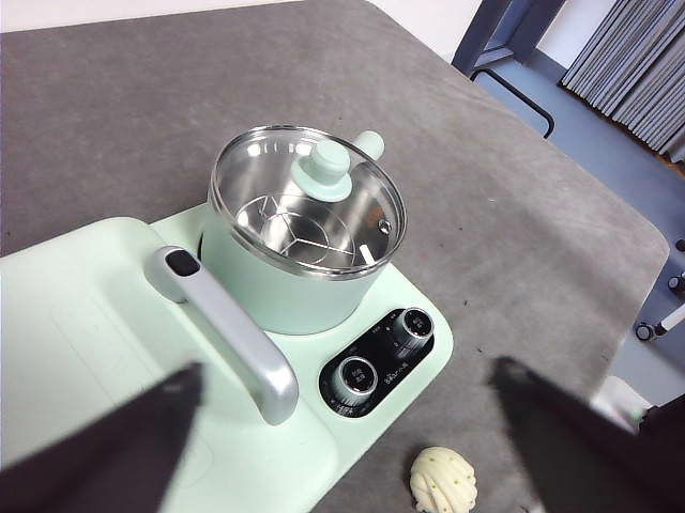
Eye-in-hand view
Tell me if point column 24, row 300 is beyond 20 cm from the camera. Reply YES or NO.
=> YES
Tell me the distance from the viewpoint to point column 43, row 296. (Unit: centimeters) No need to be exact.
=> 32
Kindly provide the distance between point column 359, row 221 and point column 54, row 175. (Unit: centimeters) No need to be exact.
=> 32
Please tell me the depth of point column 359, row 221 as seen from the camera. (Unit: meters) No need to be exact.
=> 0.39
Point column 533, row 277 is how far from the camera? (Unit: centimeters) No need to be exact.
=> 65
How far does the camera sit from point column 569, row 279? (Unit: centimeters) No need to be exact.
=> 68
